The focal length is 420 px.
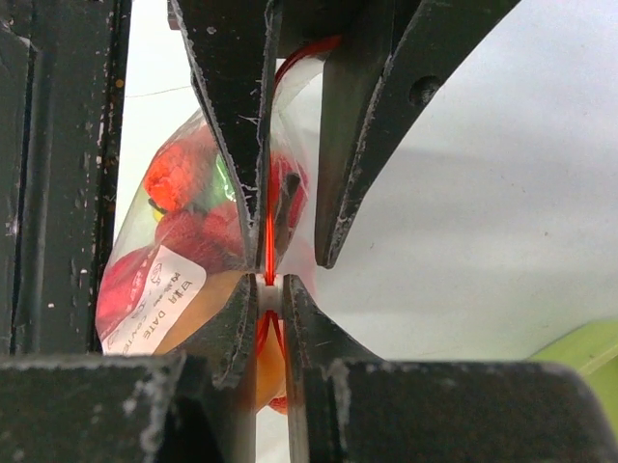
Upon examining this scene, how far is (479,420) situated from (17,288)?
0.38 meters

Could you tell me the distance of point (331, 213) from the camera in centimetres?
14.2

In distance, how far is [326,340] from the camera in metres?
0.09

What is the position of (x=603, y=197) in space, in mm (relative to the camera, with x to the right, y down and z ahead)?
(337, -39, 506)

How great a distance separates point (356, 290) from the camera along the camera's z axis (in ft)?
1.37

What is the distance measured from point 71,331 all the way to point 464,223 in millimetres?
394

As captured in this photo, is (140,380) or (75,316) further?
(75,316)

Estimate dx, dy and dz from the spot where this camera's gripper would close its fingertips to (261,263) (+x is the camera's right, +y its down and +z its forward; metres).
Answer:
(-0.004, -0.006, 0.004)

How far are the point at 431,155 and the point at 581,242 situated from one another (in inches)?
8.53

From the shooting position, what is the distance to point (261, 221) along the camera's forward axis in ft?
0.45

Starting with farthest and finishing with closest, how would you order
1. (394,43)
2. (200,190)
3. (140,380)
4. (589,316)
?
(589,316)
(200,190)
(394,43)
(140,380)

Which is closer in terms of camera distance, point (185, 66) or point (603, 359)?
point (185, 66)

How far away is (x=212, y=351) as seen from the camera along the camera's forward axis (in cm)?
7.8

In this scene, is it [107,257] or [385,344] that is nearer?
[107,257]

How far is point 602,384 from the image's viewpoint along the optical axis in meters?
0.51

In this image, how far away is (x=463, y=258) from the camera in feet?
1.48

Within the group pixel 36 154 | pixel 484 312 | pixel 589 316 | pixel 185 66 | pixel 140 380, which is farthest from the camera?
pixel 589 316

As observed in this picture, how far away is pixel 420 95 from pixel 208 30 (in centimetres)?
5.7

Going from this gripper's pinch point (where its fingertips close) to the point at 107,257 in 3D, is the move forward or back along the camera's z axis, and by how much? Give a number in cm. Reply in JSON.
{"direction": "forward", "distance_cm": 19.7}

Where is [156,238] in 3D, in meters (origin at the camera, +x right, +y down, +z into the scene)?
(-0.072, 0.003, 0.191)

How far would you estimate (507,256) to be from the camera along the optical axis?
1.539 feet

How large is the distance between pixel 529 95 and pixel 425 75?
435 millimetres

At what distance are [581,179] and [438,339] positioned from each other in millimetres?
248

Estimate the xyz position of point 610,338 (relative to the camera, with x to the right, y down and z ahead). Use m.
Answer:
(0.296, 0.105, 0.432)

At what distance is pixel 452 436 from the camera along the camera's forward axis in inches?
1.25

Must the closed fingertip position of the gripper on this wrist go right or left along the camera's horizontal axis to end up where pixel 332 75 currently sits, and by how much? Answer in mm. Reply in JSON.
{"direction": "right", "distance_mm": 21}

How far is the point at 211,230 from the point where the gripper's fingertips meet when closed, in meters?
0.05
